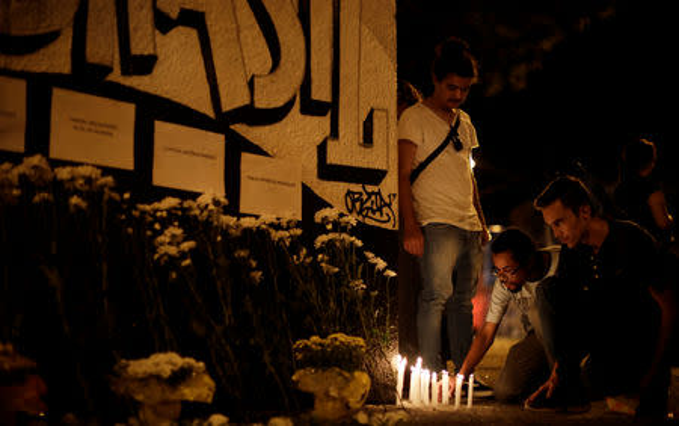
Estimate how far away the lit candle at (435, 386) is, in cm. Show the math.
Edge pixels: (435, 372), (435, 405)
Real size ≈ 20.9 cm
Apparent size = 405 - 372 = 33 px
Focal length ≈ 710 px
Distance from the camera = focal length * real size / apparent size = 710 * 20.9 / 33 = 449.7 cm
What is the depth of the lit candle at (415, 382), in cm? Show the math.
Edge pixels: (413, 366), (414, 403)
Real size ≈ 23.8 cm
Apparent size = sqrt((414 - 413)^2 + (403 - 366)^2) = 37 px
Distance from the camera = focal length * real size / apparent size = 710 * 23.8 / 37 = 456.7 cm
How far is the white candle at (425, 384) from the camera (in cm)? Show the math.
Edge pixels: (425, 368), (425, 405)
Real size ≈ 23.6 cm
Apparent size = 405 - 368 = 37 px
Distance from the camera = focal length * real size / apparent size = 710 * 23.6 / 37 = 452.9 cm
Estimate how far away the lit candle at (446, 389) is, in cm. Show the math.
Edge pixels: (445, 370), (445, 404)
Real size ≈ 21.6 cm
Apparent size = 404 - 370 = 34 px
Distance from the camera = focal length * real size / apparent size = 710 * 21.6 / 34 = 451.1 cm
